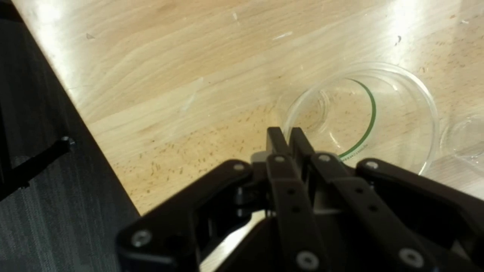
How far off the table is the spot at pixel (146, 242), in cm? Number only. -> 18.5
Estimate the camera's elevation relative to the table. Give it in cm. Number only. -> 25.5
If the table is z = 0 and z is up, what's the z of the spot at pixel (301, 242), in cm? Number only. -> 19.3
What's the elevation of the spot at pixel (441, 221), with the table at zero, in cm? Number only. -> 17.3
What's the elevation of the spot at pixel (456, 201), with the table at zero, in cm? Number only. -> 17.3
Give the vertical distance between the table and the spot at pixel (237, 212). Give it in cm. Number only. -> 15.0
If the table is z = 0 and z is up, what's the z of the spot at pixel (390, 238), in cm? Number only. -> 19.4
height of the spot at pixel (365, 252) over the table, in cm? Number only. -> 19.1
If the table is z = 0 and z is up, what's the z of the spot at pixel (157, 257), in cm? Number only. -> 19.1
